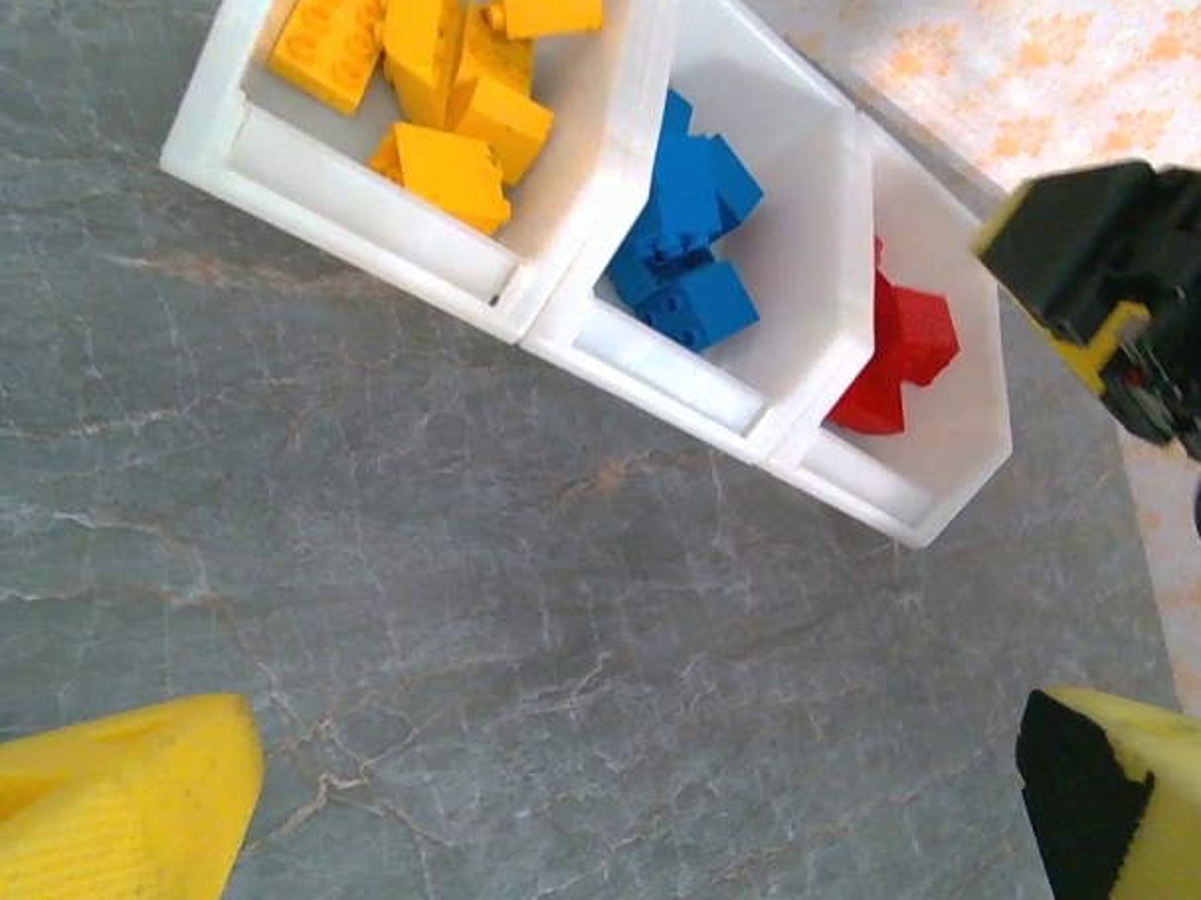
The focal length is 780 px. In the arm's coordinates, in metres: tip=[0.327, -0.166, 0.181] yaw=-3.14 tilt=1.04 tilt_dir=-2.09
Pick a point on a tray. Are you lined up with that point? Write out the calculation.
Tray: at (653, 372)
Going straight down, the gripper lands at: (250, 748)
Offset right in the image: about 0.113 m
Offset up in the image: about 0.135 m
Image right, in the arm's axes = (cos(yaw), sin(yaw)) = (cos(-3.14), sin(-3.14)) = (-1.000, -0.002)
Image up, in the arm's axes = (-sin(yaw), cos(yaw)) = (0.002, -1.000)
Move = offset right * image right + offset up * image up = 0.113 * (-1.000, -0.002) + 0.135 * (0.002, -1.000) = (-0.113, -0.135) m
Goal = tip + move = (0.327, -0.166) + (-0.113, -0.135) = (0.214, -0.301) m
Distance to move = sqrt((-0.113)^2 + (-0.135)^2) = 0.176 m
Lined up (within 0.02 m)? 0.176 >= 0.02, so no
